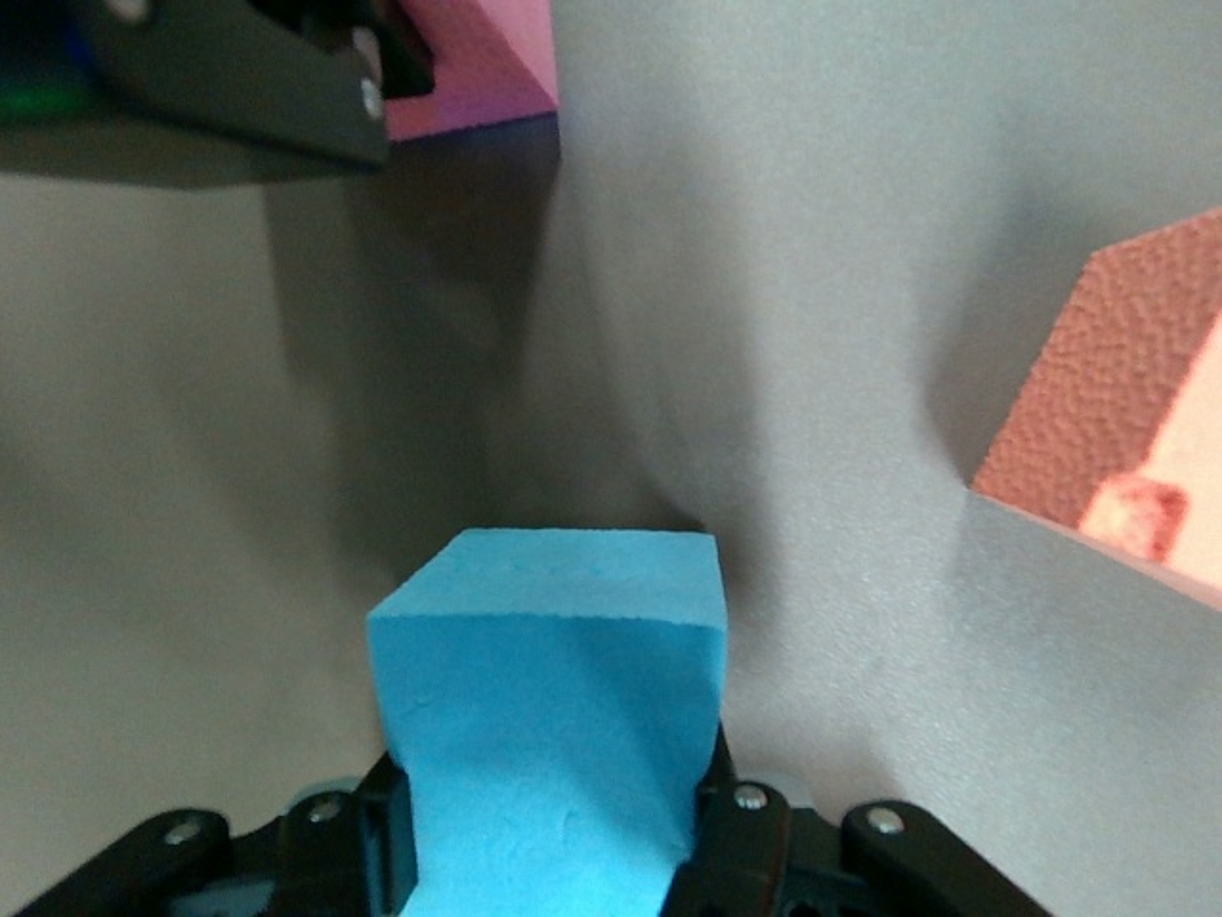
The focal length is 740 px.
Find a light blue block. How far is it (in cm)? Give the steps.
Pixel: (548, 663)
Edge pixels: (384, 723), (716, 723)
Size in pixels = 716 - 384 = 332 px
True size ~ 5.4 cm
Distance from the camera = focal length * true size / size in pixels = 740 * 5.4 / 332 = 12.0 cm
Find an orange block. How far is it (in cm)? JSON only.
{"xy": [1104, 449], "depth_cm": 12.2}
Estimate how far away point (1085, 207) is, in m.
0.162
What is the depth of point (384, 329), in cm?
18.1
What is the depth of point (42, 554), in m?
0.198
